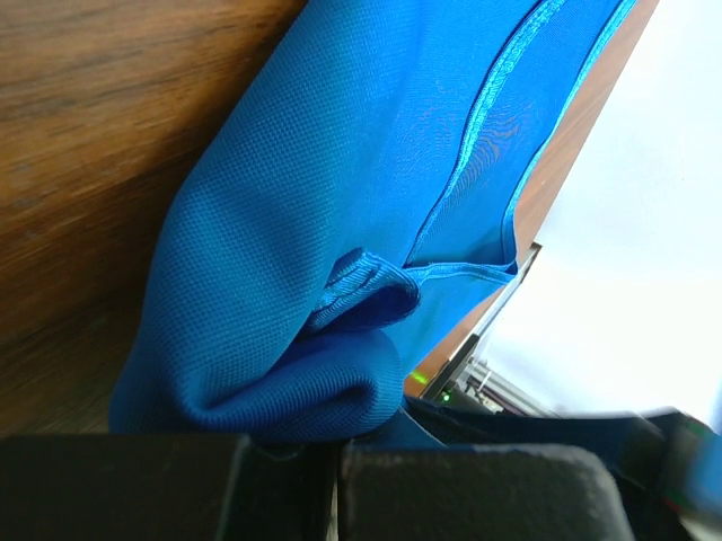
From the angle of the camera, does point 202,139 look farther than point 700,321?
No

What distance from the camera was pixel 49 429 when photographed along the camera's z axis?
7.2 cm

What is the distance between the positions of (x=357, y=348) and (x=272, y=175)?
37mm

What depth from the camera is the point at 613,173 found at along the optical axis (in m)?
0.538

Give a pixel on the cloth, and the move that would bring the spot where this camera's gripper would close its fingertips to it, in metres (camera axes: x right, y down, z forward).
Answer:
(339, 383), offset (0.003, -0.006, -0.074)

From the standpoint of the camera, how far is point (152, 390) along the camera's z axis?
0.064 metres

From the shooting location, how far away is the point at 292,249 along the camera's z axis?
0.221 ft

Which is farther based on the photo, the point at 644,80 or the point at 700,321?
the point at 700,321

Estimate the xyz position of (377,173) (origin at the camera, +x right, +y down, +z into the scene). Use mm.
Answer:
(2, -25, 107)

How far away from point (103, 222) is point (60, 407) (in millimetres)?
34

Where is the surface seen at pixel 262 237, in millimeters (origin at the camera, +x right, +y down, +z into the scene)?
(-16, -6, 66)

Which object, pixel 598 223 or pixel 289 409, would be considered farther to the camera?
pixel 598 223

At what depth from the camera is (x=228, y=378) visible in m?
0.067

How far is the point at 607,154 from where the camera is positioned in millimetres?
530

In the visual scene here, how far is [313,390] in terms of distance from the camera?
0.073 m

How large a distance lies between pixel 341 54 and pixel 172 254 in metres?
0.038

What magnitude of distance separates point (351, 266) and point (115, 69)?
2.05 inches

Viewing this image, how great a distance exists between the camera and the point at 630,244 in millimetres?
569
